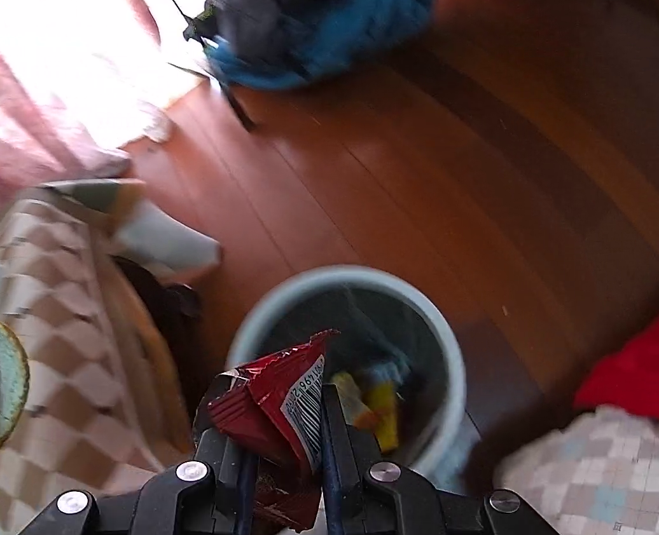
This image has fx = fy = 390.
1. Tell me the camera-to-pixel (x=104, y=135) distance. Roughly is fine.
99 cm
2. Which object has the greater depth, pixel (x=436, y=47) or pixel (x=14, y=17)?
pixel (x=436, y=47)
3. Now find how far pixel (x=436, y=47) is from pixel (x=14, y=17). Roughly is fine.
108 cm
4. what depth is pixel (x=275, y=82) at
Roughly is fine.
88 cm
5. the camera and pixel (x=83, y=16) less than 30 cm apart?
no
